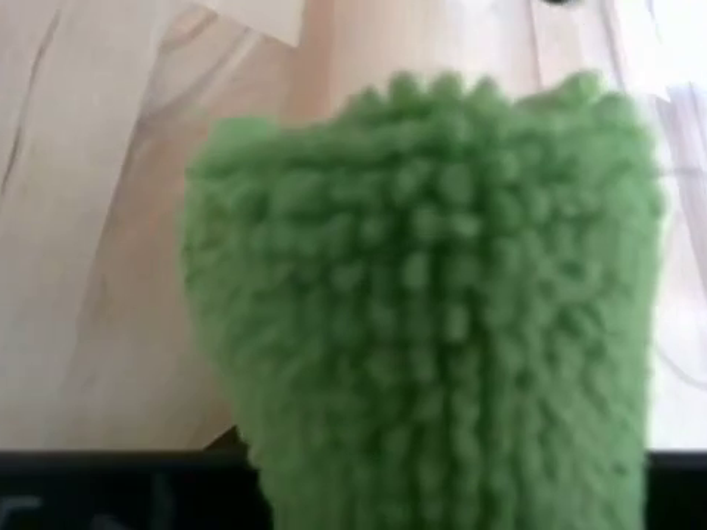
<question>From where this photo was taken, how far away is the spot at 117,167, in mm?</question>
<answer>136mm or so.</answer>
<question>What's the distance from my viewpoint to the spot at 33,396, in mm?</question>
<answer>Maybe 108mm.</answer>
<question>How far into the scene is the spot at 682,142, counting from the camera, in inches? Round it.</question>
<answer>13in, roughly.</answer>
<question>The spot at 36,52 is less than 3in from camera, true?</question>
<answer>nope</answer>
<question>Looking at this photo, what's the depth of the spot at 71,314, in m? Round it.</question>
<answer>0.12m, roughly.</answer>
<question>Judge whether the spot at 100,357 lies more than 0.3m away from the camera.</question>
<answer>nope</answer>
